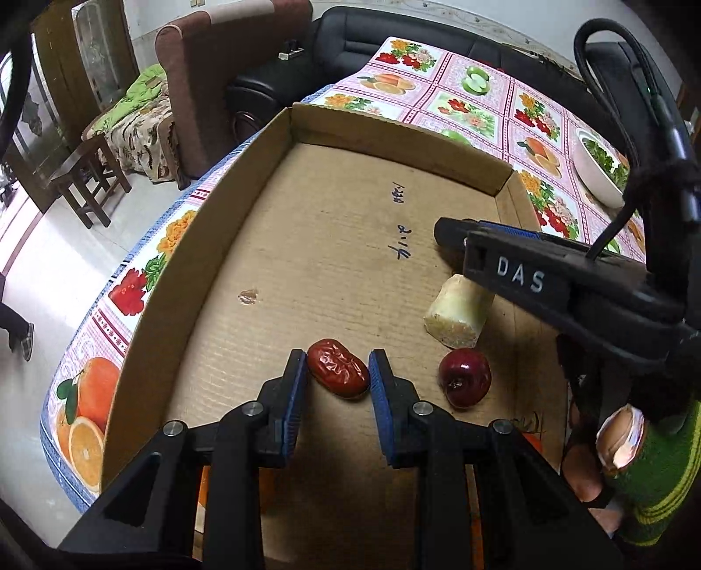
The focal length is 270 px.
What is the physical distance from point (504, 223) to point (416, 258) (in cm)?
10.0

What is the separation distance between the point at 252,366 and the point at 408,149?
20.0cm

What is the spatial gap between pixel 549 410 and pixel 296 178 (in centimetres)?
22.6

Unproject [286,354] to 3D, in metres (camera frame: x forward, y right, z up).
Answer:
(0.131, -0.025, -0.033)

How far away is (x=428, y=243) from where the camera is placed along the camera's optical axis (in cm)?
17.1

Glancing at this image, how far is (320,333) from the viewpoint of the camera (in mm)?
137

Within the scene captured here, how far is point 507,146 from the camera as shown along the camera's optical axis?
261mm

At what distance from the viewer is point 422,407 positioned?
0.08m

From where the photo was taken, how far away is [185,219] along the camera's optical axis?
0.17 m

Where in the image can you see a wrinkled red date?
[337,374]

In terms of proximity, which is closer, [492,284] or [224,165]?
[492,284]

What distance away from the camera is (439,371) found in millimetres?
120

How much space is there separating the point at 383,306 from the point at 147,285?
0.15 metres

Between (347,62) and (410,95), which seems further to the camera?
(347,62)

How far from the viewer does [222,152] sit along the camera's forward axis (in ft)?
3.87

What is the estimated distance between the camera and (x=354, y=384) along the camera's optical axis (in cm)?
11.1

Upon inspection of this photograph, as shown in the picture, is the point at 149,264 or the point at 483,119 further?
the point at 483,119

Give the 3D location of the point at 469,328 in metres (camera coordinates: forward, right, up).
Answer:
(0.114, 0.061, -0.019)

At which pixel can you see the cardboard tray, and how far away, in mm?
[245,210], 168 mm
